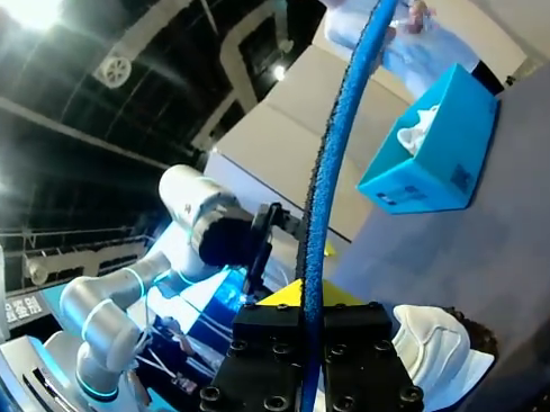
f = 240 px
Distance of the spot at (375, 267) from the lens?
563 mm
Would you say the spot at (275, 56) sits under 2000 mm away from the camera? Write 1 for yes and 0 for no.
0
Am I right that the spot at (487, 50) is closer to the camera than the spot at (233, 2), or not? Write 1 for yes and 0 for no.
1
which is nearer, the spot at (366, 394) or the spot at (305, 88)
The spot at (366, 394)
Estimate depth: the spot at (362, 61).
66 mm
